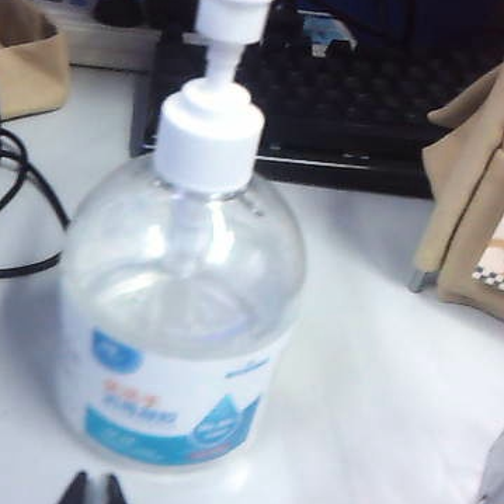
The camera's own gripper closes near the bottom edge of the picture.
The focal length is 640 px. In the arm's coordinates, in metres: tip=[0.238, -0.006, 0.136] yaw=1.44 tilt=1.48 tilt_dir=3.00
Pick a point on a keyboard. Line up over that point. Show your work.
Keyboard: pixel (329, 101)
Where the gripper would land: below the image
Gap right in the image: about 0.127 m
Gap up in the image: about 0.344 m
Image right, in the arm's axes = (cos(yaw), sin(yaw)) = (cos(1.44), sin(1.44)) = (0.130, 0.991)
Image up, in the arm's axes = (-sin(yaw), cos(yaw)) = (-0.991, 0.130)
Move = gap right * image right + gap up * image up = 0.127 * (0.130, 0.991) + 0.344 * (-0.991, 0.130) = (-0.324, 0.171) m
Target = tip + move = (0.238, -0.006) + (-0.324, 0.171) = (-0.086, 0.165) m
Length of the move = sqrt((-0.324)^2 + 0.171^2) = 0.366 m
Lined up before moving (within 0.02 m)? 0.366 >= 0.02, so no
